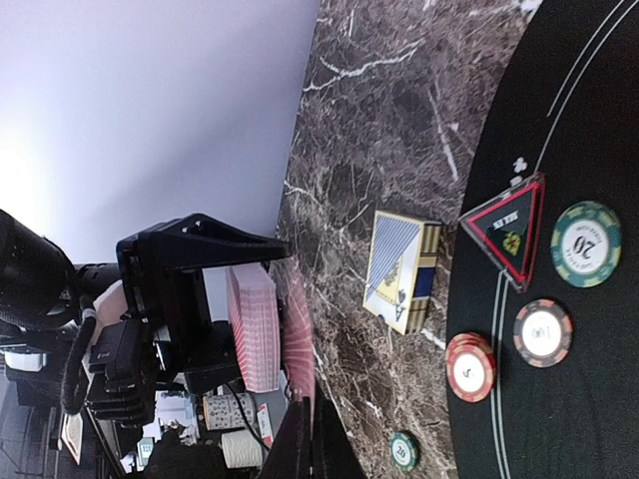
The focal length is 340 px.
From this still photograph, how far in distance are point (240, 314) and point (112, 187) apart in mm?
492

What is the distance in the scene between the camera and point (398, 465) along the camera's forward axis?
26.4cm

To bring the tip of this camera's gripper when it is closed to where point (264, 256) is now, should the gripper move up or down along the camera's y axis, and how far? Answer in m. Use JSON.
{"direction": "up", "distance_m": 0.042}

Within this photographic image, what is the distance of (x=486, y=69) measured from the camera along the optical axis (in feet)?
0.65

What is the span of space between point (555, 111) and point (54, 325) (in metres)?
0.34

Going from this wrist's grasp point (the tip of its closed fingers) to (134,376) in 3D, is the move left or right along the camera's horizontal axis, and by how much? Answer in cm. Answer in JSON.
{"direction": "left", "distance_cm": 7.0}

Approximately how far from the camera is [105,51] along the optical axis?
1.373ft

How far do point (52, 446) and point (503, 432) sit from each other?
5.05 m

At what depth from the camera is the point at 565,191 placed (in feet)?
0.49

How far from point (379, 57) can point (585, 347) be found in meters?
0.32

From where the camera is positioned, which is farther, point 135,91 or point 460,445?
point 135,91

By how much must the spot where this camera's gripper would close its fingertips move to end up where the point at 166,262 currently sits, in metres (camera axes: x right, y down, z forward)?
(-0.081, -0.039, 0.086)

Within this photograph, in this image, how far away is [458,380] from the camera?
203 mm

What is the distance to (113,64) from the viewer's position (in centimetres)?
43.4

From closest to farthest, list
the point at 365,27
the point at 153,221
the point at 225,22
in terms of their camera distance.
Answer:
the point at 365,27 < the point at 225,22 < the point at 153,221

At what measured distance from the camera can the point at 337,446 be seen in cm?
6.6

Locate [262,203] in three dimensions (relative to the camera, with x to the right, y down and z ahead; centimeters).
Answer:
(-9.0, -6.9, 63.3)

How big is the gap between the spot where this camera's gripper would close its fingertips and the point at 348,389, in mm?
305

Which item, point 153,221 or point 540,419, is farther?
point 153,221

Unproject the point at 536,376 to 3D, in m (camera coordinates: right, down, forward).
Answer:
(0.134, 0.081, 0.161)

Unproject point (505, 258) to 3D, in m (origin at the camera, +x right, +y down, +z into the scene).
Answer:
(0.118, 0.011, 0.184)

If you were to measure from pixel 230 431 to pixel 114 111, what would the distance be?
0.75 metres

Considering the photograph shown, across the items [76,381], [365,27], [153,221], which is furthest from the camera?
[153,221]

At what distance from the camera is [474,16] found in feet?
0.65

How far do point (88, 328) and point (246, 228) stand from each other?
0.52 meters

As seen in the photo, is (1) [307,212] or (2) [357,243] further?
(1) [307,212]

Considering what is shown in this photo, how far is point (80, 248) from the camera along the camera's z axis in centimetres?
55.0
